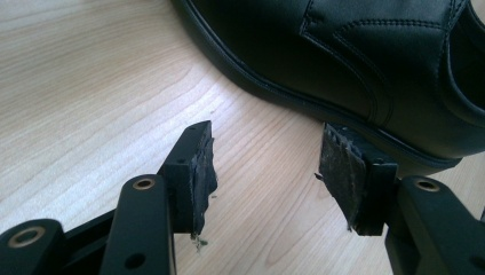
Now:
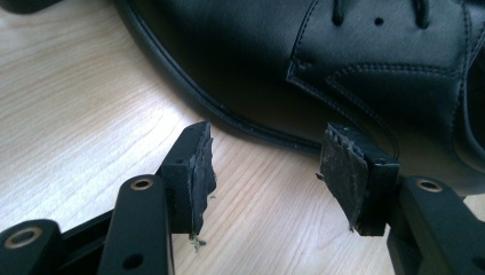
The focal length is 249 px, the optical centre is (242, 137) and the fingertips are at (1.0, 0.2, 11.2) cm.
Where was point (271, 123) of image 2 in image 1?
[284, 79]
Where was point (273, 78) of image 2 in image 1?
[289, 34]
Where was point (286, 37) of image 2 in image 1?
out of view
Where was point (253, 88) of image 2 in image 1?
[271, 45]
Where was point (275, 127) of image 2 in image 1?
[287, 84]
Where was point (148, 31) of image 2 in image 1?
out of view
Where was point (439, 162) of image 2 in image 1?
[429, 114]
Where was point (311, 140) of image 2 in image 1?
[319, 97]
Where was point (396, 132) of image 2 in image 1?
[390, 81]
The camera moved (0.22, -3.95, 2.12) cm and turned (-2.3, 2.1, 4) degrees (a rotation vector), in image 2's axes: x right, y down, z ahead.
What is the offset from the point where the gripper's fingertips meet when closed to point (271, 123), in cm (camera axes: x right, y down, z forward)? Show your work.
In image 1: (284, 79)
Lens distortion: small
With the camera's turn undone = (284, 79) rotated by (2.3, -2.1, -4) degrees = (271, 66)
Parallax in y = 66 − 123 = -57 px
Pixels from centre = 66 − 137 = -71 px
Depth = (focal length × move down − pixels from centre × move ahead) / parallax = (249 × (-3.95) − (-71) × 2.12) / (-57) = (-983.55 − (-150.52)) / (-57) = -833.03 / (-57) = 14.6 cm
Right of the camera = (x − centre x) × depth / focal length = (271 − 242) × 14.6 / 249 = 1.7 cm
Down from the camera = (y − centre y) × depth / focal length = (123 − 137) × 14.6 / 249 = -0.8 cm
From the fingertips = (right, down, depth) − fingertips = (1.7, -0.8, 14.6) − (1.0, 0.2, 11.2) = (0.7, -1.0, 3.4) cm
Between the fingers? no
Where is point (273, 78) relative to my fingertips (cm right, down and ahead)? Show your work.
In image 1: (289, 34)
Lens distortion: small
With the camera's turn undone = (289, 34) rotated by (2.3, -2.1, -4) degrees = (273, 20)
Parallax in y = 20 − 78 = -58 px
Pixels from centre = 20 − 137 = -117 px
Depth = (focal length × move down − pixels from centre × move ahead) / parallax = (249 × (-3.95) − (-117) × 2.12) / (-58) = (-983.55 − (-248.04)) / (-58) = -735.51 / (-58) = 12.7 cm
Right of the camera = (x − centre x) × depth / focal length = (273 − 242) × 12.7 / 249 = 1.6 cm
Down from the camera = (y − centre y) × depth / focal length = (78 − 137) × 12.7 / 249 = -3.0 cm
From the fingertips = (right, down, depth) − fingertips = (1.6, -3.0, 12.7) − (1.0, 0.2, 11.2) = (0.6, -3.2, 1.5) cm
Between the fingers? no
